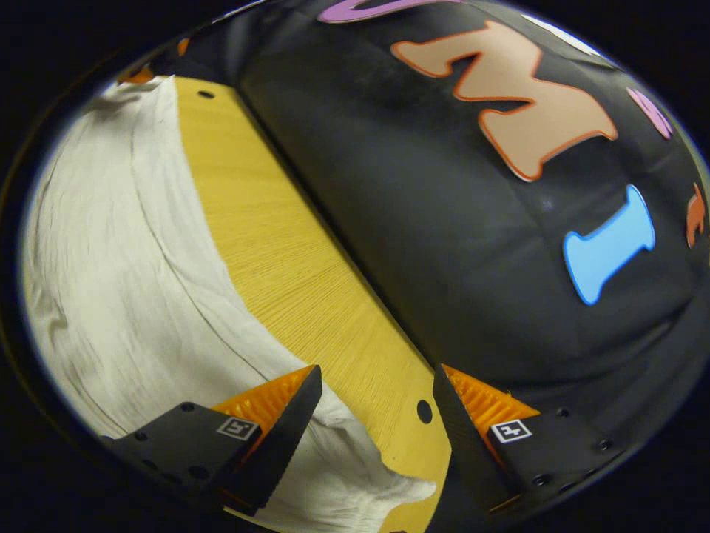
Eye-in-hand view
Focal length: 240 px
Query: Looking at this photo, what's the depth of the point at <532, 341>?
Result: Roughly 13.4 in from the viewpoint.
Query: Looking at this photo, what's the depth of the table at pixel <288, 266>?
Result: Roughly 12.3 in from the viewpoint.
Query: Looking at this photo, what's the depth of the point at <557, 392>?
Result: Roughly 13.9 in from the viewpoint.
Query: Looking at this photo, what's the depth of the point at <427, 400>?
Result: Roughly 14.7 in from the viewpoint.
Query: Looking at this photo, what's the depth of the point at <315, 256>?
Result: Roughly 14.9 in from the viewpoint.
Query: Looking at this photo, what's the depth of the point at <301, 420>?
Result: Roughly 3.8 in from the viewpoint.
